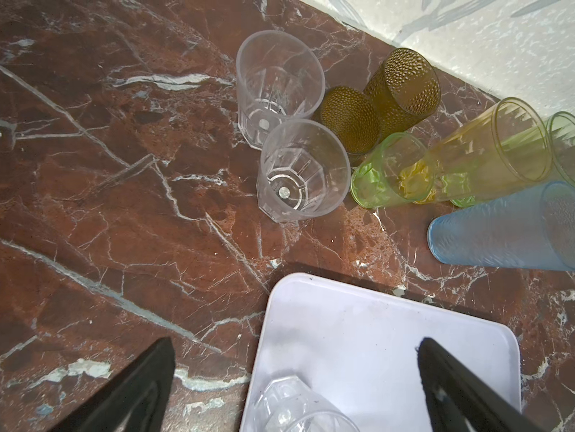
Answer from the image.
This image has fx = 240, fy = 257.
**Please tell me the depth of the tall amber at 484,149 as seen from the camera. A rough figure will do.**
23 cm.

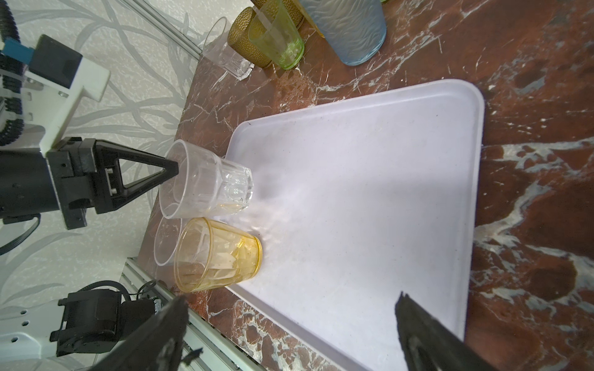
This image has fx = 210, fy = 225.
**Please tell me the depth of the point at 525,218 as seen from the camera. A rough figure will do.**
15 cm.

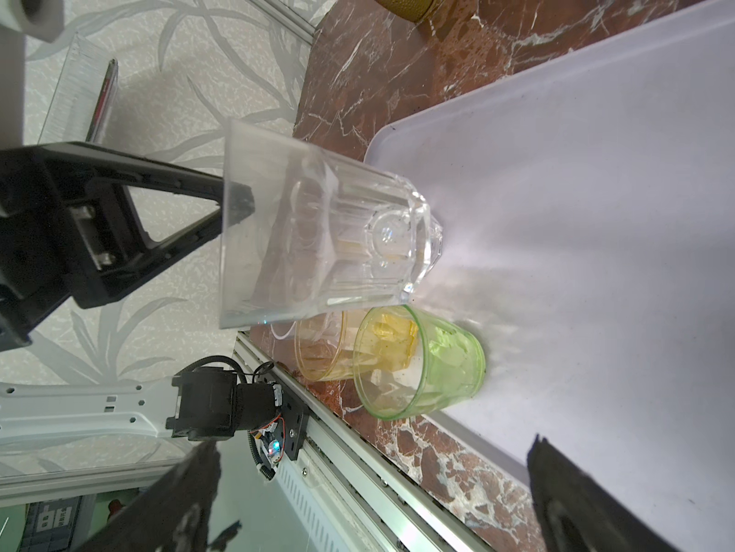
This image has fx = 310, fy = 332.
**Please tell me the depth of the point at 329,95 as seen from the camera. A rough figure will do.**
59 cm.

